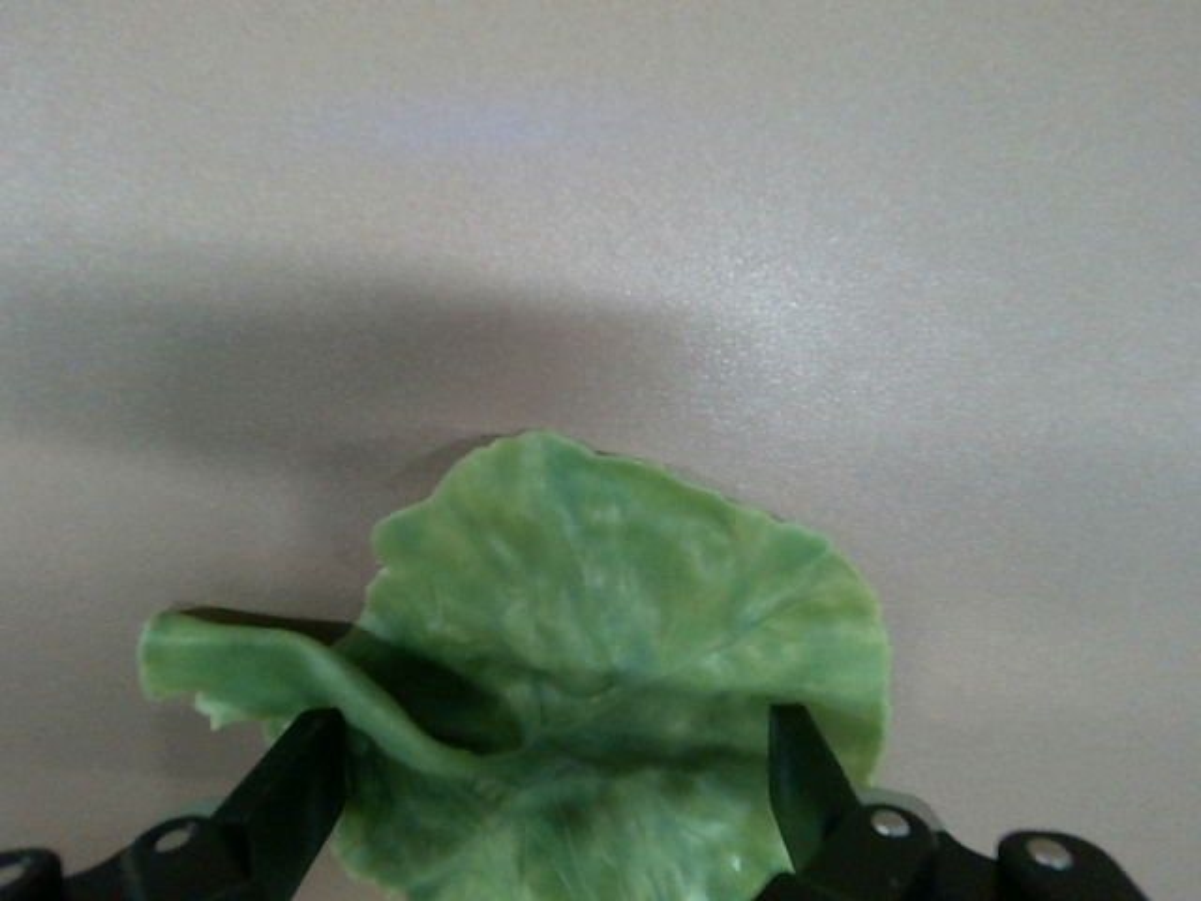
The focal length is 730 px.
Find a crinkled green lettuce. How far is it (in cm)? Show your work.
Position in the image: (565, 661)
Edge pixels: (141, 666), (886, 666)
Size in pixels = 886 − 141 = 745 px
True size ≈ 14.2 cm
Depth = focal length × true size / size in pixels = 730 × 14.2 / 745 = 13.9 cm
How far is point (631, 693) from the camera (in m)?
0.139
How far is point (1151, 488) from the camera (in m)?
0.143
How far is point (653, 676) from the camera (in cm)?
13.9
